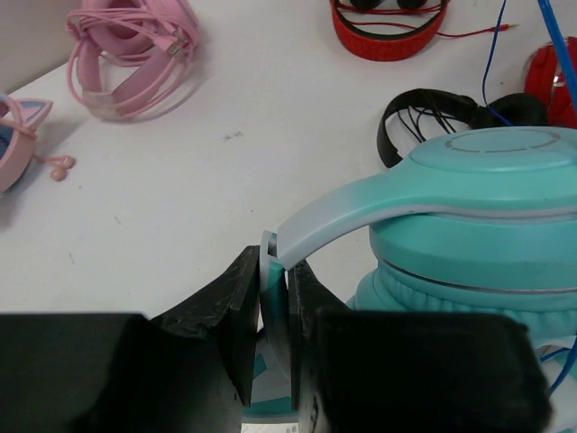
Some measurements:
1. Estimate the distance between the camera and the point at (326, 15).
55 cm
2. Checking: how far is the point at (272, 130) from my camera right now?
46 cm
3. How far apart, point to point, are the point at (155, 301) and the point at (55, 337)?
36 cm
